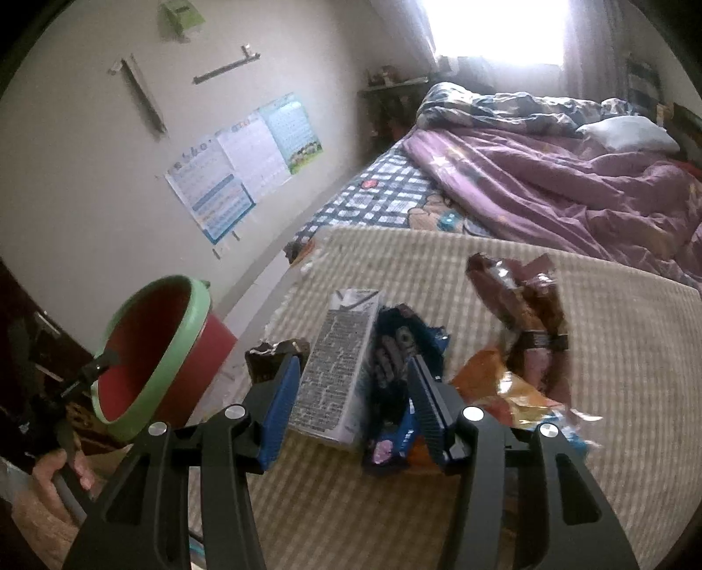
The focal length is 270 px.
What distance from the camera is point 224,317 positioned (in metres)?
1.658

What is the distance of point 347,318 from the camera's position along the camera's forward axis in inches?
7.40

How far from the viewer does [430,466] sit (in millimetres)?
120

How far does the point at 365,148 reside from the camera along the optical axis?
242.1 cm

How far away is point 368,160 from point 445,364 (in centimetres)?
271.0

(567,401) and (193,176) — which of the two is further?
(193,176)

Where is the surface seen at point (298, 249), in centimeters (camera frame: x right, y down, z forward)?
(-19.8, -17.1, 97.1)

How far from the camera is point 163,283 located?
13.37 inches

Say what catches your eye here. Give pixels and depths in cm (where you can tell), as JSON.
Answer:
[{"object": "orange wrapper", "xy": [496, 390], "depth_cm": 11.0}, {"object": "milk carton", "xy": [338, 364], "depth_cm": 16.7}, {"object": "bed", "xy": [549, 176], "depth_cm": 70.2}, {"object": "purple quilt", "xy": [571, 184], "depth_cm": 63.4}, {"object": "beige striped mat", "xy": [614, 351]}, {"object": "dark blue wrapper", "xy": [391, 382], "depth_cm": 16.6}]

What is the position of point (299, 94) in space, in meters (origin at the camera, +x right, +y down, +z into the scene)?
(-0.399, -1.545, 1.619)

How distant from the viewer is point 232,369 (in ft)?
0.846

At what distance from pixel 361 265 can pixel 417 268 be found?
0.204 feet

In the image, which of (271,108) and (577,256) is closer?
(577,256)

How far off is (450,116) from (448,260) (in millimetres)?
1367

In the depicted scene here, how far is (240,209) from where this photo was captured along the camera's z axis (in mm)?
1566

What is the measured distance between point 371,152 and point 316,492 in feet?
9.387

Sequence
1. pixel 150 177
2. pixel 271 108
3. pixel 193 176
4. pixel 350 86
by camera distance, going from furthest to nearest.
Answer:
pixel 350 86
pixel 271 108
pixel 193 176
pixel 150 177

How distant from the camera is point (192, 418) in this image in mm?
231
